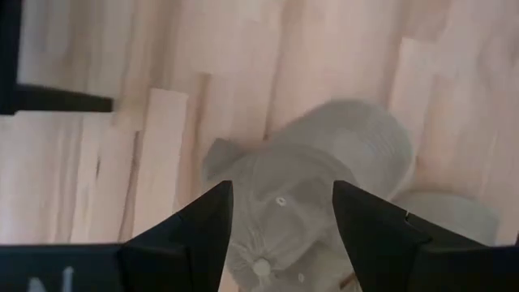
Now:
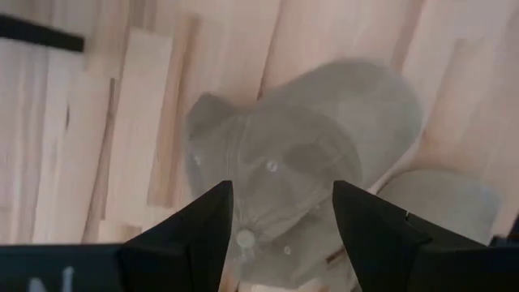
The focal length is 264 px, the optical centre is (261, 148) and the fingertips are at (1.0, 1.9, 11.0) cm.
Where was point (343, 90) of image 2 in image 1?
[337, 127]
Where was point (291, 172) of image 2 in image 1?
[299, 204]
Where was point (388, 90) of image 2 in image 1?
[376, 125]
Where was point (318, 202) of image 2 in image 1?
[325, 229]
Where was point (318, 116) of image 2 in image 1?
[317, 152]
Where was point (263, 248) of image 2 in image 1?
[279, 276]
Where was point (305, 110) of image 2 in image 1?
[305, 148]
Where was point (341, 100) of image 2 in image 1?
[337, 137]
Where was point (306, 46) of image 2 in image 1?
[302, 91]
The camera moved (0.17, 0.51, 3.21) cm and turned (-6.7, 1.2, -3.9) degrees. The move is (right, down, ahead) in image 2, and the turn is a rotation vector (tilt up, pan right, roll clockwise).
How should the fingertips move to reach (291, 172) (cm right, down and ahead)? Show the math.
Match in image 1: (299, 204)
Lens distortion: small
Without the rotation = (299, 204) rotated by (6.7, -1.2, 3.9) degrees = (290, 174)
Parallax in y = 174 - 172 = 2 px, too small to triangulate
Depth ≈ 19.1 cm
Right of the camera = (x - centre x) · depth / focal length = (291 - 261) · 19.1 / 264 = 2.2 cm
Down from the camera = (y - centre y) · depth / focal length = (172 - 148) · 19.1 / 264 = 1.7 cm
Offset = (right, down, depth) - fingertips = (2.2, 1.7, 19.1) - (1.0, 1.9, 11.0) = (1.2, -0.2, 8.1) cm
Between the fingers? no
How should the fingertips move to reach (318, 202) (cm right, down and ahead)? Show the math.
Match in image 1: (325, 229)
Lens distortion: small
Without the rotation = (325, 229) rotated by (6.7, -1.2, 3.9) degrees = (313, 200)
Parallax in x = 313 - 318 = -5 px, too small to triangulate
Depth ≈ 20.1 cm
Right of the camera = (x - centre x) · depth / focal length = (318 - 261) · 20.1 / 264 = 4.3 cm
Down from the camera = (y - centre y) · depth / focal length = (202 - 148) · 20.1 / 264 = 4.1 cm
Offset = (right, down, depth) - fingertips = (4.3, 4.1, 20.1) - (1.0, 1.9, 11.0) = (3.3, 2.2, 9.1) cm
Between the fingers? no
